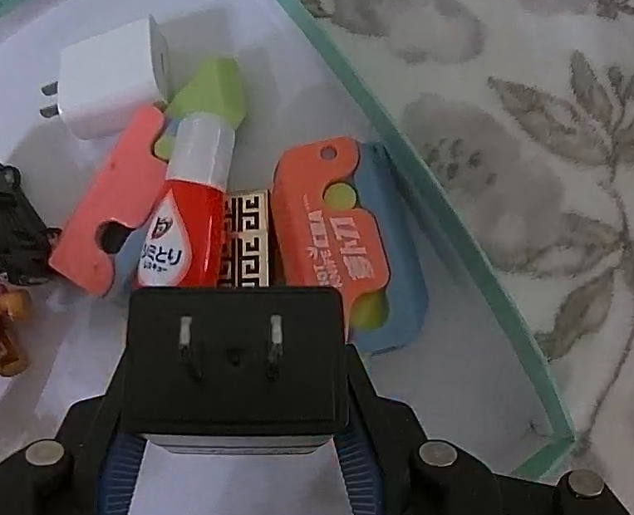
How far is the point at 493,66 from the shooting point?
0.199 m

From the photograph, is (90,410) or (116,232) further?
(116,232)

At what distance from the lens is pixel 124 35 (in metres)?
0.183

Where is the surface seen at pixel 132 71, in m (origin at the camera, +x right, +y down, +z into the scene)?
(-0.070, -0.072, 0.178)

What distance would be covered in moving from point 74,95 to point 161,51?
0.138ft

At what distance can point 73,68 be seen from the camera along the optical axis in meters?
0.182

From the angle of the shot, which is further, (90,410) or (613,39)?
(613,39)

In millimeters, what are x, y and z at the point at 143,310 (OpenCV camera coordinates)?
(-31, 10, 88)

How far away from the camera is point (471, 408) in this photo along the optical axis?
6.38 inches

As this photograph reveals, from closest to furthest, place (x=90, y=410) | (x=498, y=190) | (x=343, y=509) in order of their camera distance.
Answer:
(x=90, y=410), (x=343, y=509), (x=498, y=190)

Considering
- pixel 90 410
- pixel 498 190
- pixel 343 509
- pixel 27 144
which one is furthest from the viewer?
pixel 27 144

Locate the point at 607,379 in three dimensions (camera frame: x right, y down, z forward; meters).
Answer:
(0.108, 0.045, 0.163)

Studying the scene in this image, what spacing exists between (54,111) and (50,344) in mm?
100

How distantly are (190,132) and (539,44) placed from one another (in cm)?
15.8

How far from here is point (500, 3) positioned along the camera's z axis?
0.208 metres

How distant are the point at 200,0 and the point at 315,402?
0.209 meters

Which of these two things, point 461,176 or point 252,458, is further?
point 461,176

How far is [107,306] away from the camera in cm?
18.2

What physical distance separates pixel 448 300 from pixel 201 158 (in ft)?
0.312

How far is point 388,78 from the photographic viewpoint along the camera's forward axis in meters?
0.202

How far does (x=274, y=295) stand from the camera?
0.091 metres

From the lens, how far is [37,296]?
0.185 metres

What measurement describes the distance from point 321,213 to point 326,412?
8.9 cm
